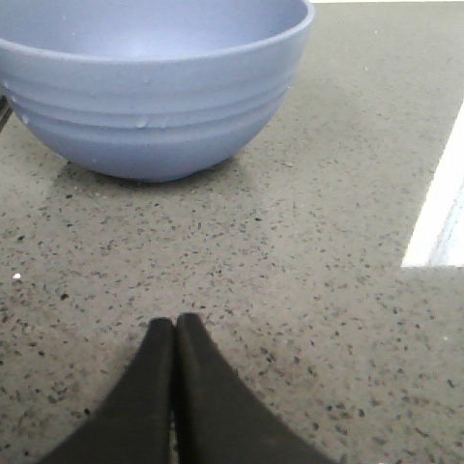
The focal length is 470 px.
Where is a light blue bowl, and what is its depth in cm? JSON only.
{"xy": [150, 91], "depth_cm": 15.7}
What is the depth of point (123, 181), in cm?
23.6
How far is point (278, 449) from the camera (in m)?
0.063
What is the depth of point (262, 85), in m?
0.181
